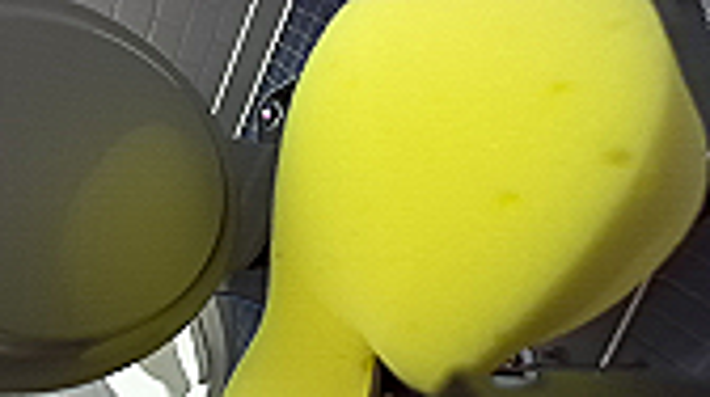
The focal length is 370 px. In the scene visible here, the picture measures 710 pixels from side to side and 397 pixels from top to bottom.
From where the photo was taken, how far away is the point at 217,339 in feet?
2.00

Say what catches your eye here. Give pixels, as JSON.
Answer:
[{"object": "sponge", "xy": [454, 183]}, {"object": "lid", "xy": [103, 192]}]

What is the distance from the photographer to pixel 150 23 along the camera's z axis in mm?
1012

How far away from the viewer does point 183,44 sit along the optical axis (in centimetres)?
105.5

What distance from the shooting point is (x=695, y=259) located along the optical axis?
0.38 metres

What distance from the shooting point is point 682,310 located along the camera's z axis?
393mm
